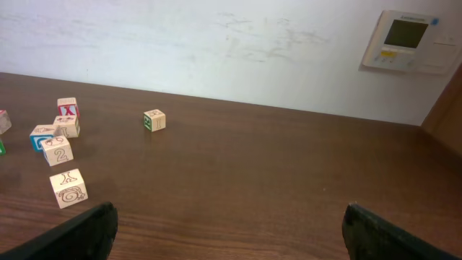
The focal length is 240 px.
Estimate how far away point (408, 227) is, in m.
0.325
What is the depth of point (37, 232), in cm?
24.7
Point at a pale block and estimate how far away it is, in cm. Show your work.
Position in the image: (68, 183)
Edges: (64, 172), (74, 203)
Apparent size = √((74 − 64)² + (203 − 172)²) = 33 px
Physical size ≈ 3.9 cm
Depth = focal length × physical size ÷ apparent size = 240 × 3.9 ÷ 33 = 28.4 cm
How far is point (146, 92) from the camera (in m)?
0.603
